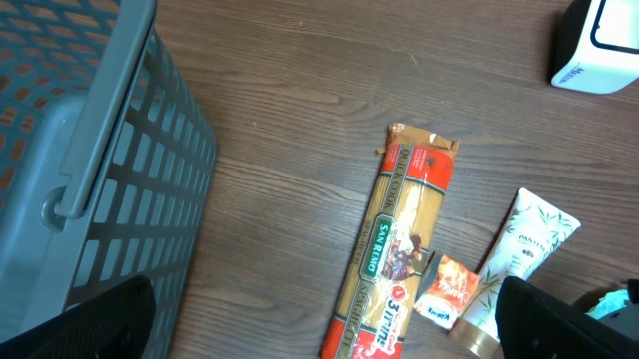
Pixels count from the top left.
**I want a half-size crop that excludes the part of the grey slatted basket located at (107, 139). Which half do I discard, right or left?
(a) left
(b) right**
a

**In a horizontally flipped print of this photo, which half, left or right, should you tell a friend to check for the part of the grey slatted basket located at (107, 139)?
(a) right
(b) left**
a

